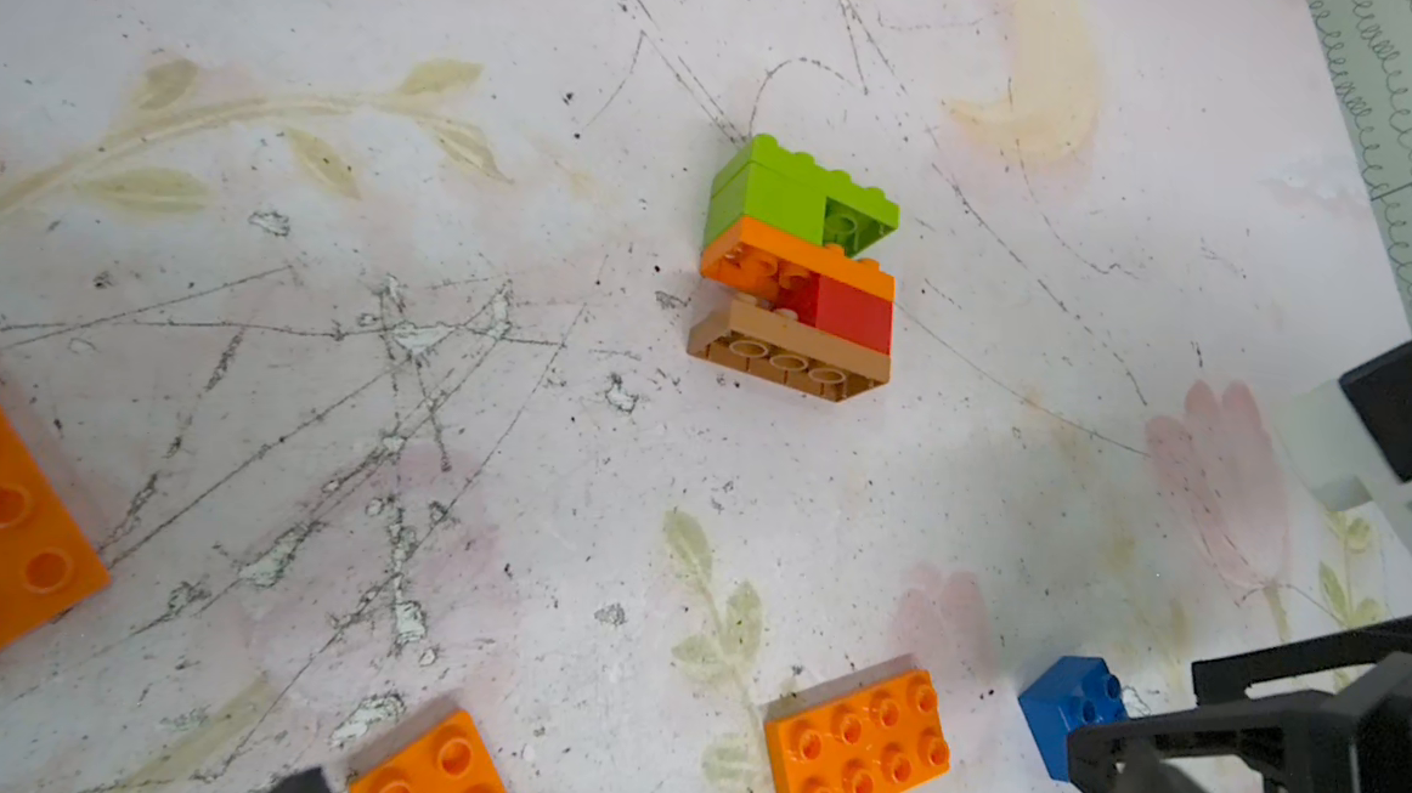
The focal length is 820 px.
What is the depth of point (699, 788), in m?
0.25
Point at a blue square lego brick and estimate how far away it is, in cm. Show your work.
Location: (1067, 701)
Edges: (1036, 742), (1111, 674)
Apparent span = sqrt((1111 - 1036)**2 + (742 - 674)**2) = 101 px
Physical span ~ 3.8 cm
Distance from the camera = focal length * physical span / apparent span = 820 * 3.8 / 101 = 30.9 cm
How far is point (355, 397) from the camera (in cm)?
23.0
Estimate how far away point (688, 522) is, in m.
0.27
